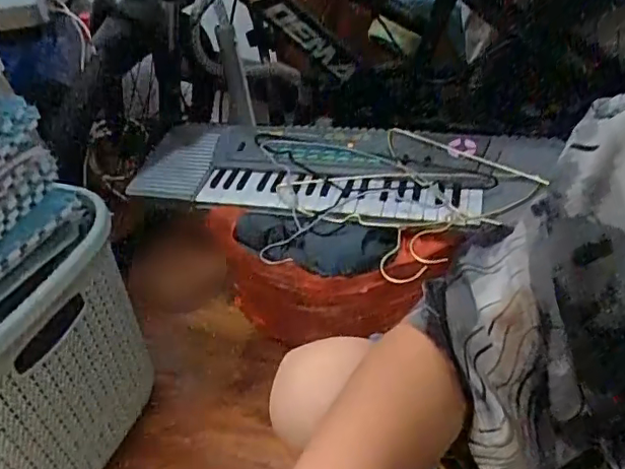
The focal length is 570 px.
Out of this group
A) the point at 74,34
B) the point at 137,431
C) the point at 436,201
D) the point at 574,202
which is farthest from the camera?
the point at 74,34

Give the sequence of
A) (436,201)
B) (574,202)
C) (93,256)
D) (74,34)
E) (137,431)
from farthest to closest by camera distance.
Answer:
1. (74,34)
2. (137,431)
3. (436,201)
4. (93,256)
5. (574,202)

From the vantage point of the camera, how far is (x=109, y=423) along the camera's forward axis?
0.821 m

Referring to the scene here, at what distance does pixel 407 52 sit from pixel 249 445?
2.407 feet

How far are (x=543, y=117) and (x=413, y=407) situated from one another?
658 millimetres

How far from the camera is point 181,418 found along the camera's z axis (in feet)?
3.025

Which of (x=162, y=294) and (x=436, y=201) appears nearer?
(x=436, y=201)

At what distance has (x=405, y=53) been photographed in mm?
1044

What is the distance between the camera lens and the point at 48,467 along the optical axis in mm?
733

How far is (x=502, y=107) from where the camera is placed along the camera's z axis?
2.909 ft

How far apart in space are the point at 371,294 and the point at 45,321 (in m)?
0.424

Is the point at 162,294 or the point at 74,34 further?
the point at 74,34

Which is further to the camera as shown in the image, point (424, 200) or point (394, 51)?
point (394, 51)

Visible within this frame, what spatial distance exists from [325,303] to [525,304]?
0.519 metres

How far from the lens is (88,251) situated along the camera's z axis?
2.342ft

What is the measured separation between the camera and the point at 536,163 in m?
0.821

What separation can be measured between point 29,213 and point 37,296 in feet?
0.397

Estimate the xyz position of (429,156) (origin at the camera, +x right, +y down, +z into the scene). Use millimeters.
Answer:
(178, -118, 864)

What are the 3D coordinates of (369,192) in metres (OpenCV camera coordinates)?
(0.085, -0.062, 0.839)

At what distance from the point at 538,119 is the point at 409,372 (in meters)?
0.645

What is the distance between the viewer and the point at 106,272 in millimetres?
762

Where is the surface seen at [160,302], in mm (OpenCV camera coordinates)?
(-240, 107, 899)

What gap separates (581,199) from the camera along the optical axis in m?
0.275
